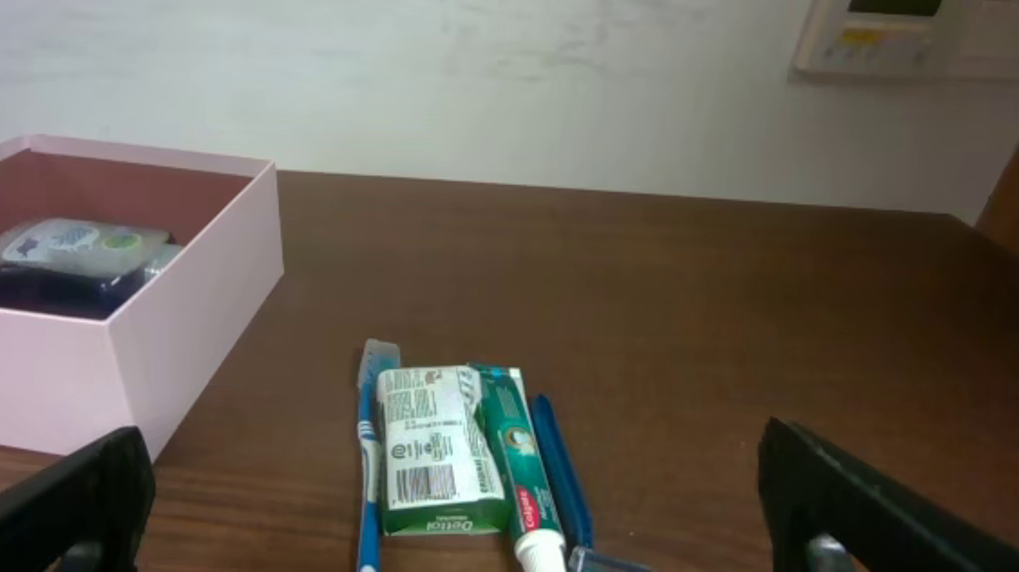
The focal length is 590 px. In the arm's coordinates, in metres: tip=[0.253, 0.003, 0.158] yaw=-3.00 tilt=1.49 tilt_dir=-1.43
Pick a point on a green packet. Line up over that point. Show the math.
Green packet: pixel (442, 484)
Spot straight below the gripper: below the picture
Error right in the picture ≈ 0.010 m
Error up in the picture ≈ 0.107 m
Picture right, in the arm's axes = (cos(yaw), sin(yaw)) = (cos(-3.00), sin(-3.00)) = (-0.990, -0.141)
Picture up, in the arm's axes = (-sin(yaw), cos(yaw)) = (0.141, -0.990)
Move = error right × picture right + error up × picture up = 0.010 × (-0.990, -0.141) + 0.107 × (0.141, -0.990) = (0.005, -0.107) m
Goal = tip + move = (0.253, 0.003) + (0.005, -0.107) = (0.258, -0.104) m
Distance to move = √(0.005² + (-0.107)²) = 0.107 m
Lined up already (within 0.02 m)? 0.107 ≥ 0.02, so no
